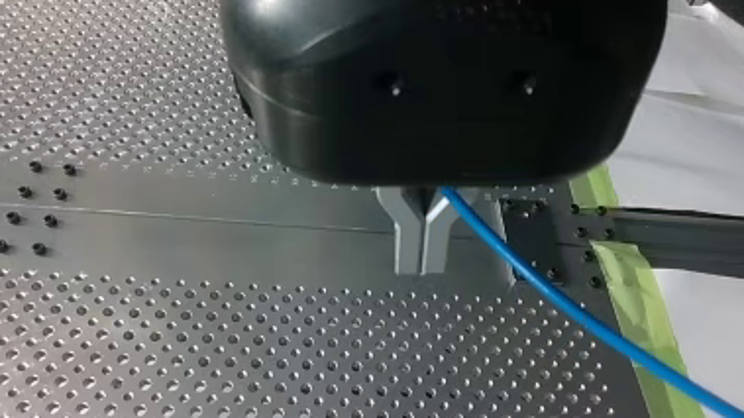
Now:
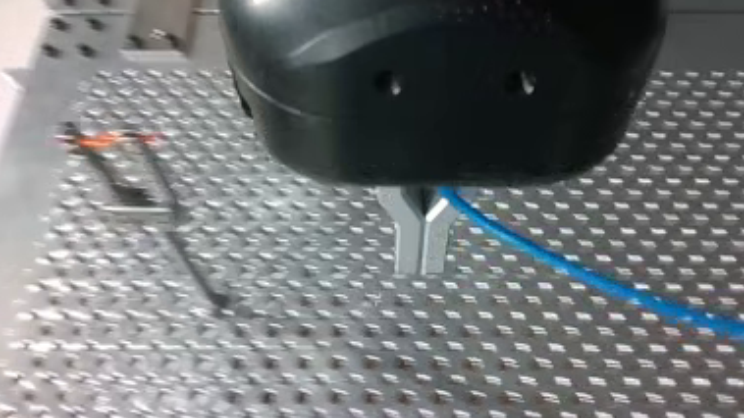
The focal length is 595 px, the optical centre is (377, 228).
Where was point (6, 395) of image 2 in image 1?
out of view
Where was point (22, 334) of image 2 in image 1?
out of view
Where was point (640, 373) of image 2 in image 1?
out of view
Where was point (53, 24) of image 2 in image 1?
out of view
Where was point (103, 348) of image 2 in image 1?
out of view
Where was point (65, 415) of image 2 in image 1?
out of view
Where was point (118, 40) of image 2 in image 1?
out of view
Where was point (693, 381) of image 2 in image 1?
out of view
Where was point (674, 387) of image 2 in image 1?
out of view
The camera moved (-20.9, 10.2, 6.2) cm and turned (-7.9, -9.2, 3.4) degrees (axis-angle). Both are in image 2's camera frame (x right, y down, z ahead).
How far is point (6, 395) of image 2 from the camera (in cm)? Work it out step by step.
Same point in image 1: out of view, so can't triangulate
Depth by eye ≈ 35.1 cm
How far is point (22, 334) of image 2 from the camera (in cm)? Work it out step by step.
Same point in image 1: out of view, so can't triangulate
Depth by eye ≈ 36.9 cm
